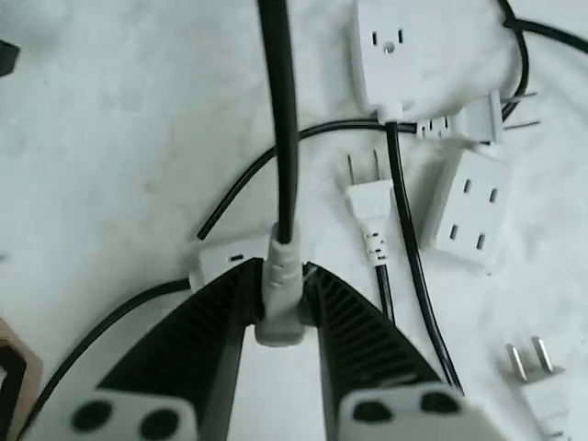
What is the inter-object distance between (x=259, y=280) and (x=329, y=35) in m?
0.153

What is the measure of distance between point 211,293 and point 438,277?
0.125m

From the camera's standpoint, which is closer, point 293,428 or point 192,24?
point 293,428

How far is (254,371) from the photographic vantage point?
0.193 meters

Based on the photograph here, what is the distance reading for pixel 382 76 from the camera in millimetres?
200

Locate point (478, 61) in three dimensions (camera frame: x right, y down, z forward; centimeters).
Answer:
(9.8, -8.0, 21.7)

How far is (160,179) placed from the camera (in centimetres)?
20.9

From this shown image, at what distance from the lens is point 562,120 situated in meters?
0.210

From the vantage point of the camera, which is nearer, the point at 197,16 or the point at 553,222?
the point at 553,222

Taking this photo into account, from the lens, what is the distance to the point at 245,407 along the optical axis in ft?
0.624

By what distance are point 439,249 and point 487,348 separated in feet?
0.177

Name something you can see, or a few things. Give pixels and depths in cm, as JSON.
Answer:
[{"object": "loose plug", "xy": [370, 207], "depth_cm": 19.9}, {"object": "small socket block", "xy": [220, 263], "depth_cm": 19.8}, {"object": "larger socket block", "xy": [468, 210], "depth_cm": 18.5}]

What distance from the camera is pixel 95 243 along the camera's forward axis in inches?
8.03

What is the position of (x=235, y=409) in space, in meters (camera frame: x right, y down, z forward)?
(-0.024, 0.088, 0.190)

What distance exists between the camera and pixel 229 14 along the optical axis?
0.743 feet

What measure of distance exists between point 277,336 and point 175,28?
0.178 m

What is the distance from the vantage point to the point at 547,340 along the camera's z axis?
19.3 centimetres
